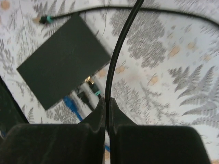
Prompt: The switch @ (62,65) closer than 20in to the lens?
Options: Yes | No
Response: Yes

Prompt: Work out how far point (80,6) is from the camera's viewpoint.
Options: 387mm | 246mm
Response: 246mm

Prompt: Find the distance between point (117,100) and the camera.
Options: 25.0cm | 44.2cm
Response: 25.0cm

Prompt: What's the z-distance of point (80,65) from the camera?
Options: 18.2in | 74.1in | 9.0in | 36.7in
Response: 9.0in

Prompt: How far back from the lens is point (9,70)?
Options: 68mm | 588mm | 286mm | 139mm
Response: 286mm

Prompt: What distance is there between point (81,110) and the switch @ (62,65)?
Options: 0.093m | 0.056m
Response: 0.093m

